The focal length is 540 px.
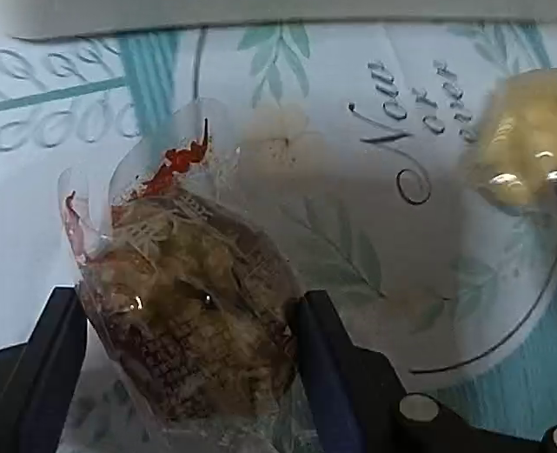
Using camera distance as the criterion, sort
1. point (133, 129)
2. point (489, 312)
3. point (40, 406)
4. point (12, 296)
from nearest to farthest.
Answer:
point (40, 406)
point (12, 296)
point (133, 129)
point (489, 312)

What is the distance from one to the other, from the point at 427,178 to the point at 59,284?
13.9 cm

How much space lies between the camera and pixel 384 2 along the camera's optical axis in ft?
0.608

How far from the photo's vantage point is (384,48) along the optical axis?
0.206 metres

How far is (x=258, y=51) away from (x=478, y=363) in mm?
147

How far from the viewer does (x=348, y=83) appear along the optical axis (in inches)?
7.66

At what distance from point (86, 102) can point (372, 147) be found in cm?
10.2

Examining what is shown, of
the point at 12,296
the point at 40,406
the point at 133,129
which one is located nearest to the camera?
the point at 40,406

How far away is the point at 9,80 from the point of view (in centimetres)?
14.3

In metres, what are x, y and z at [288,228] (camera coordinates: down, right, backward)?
(0.001, 0.003, -0.174)

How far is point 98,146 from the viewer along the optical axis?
15.2 cm

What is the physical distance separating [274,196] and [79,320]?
0.083 meters

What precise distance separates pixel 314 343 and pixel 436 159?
0.126 m

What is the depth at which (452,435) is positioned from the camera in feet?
0.254

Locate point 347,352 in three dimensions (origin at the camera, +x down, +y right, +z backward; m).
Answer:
(0.024, 0.013, -0.098)

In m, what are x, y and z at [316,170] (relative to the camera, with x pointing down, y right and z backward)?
(-0.019, 0.013, -0.182)

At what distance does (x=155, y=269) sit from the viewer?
10.3 centimetres

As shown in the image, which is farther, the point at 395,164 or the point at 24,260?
the point at 395,164

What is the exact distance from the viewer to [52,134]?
147 millimetres

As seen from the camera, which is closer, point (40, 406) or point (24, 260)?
point (40, 406)

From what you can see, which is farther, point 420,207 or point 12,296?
point 420,207

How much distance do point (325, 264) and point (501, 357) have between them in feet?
0.312

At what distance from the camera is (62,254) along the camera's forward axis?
0.144 meters
